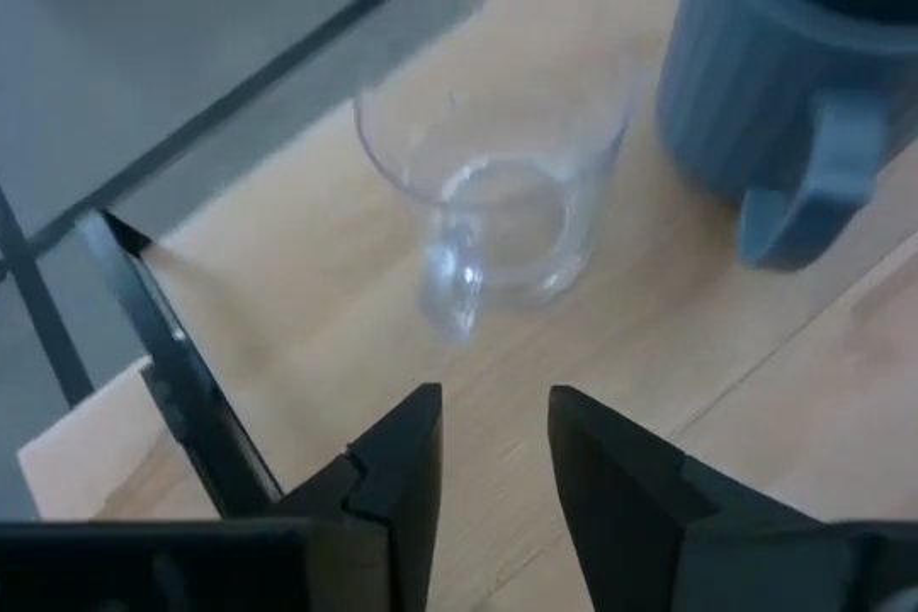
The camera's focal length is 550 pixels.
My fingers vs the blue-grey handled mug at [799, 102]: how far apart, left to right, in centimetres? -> Right by 8.1 centimetres
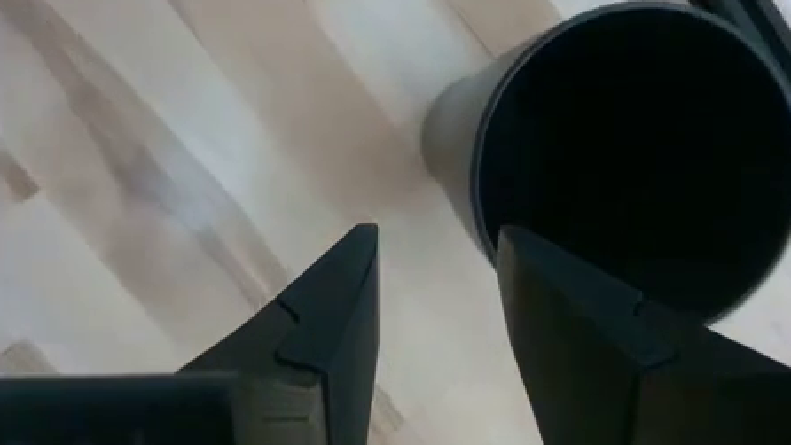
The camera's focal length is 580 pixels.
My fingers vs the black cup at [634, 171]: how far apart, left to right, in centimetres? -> Right by 6.9 centimetres
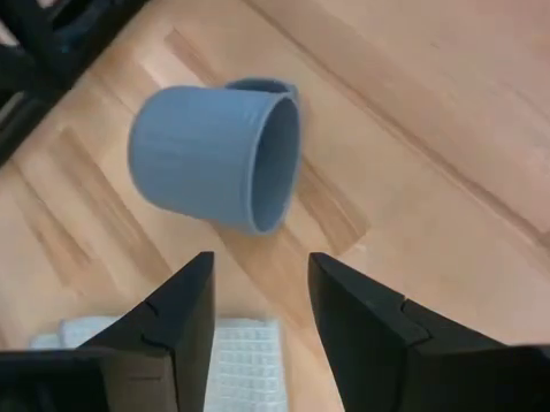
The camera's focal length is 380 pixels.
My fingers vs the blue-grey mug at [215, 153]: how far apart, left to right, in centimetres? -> Left by 2.1 centimetres
